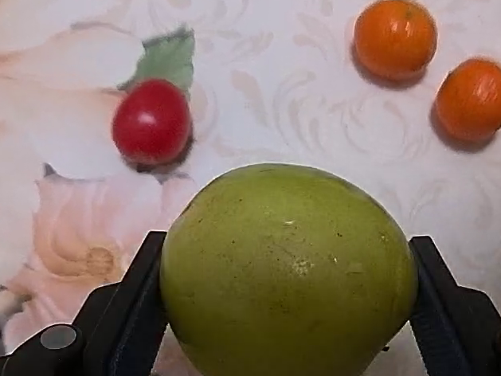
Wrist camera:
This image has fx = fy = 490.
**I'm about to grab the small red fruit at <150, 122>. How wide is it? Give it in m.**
Roughly 0.030 meters

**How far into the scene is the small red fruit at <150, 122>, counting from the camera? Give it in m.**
Roughly 0.176 meters

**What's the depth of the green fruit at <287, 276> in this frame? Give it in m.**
Roughly 0.084 meters

